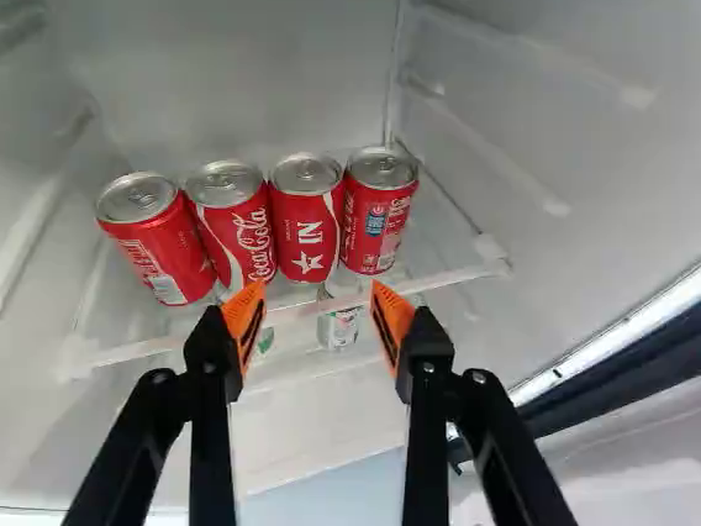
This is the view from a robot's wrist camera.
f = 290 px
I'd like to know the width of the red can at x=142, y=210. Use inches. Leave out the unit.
2.0

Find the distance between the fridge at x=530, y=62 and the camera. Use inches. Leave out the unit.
8.8

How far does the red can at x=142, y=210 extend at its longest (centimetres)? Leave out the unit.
10.9

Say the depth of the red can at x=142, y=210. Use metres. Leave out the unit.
0.190

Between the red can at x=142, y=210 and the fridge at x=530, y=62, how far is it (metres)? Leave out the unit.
0.304

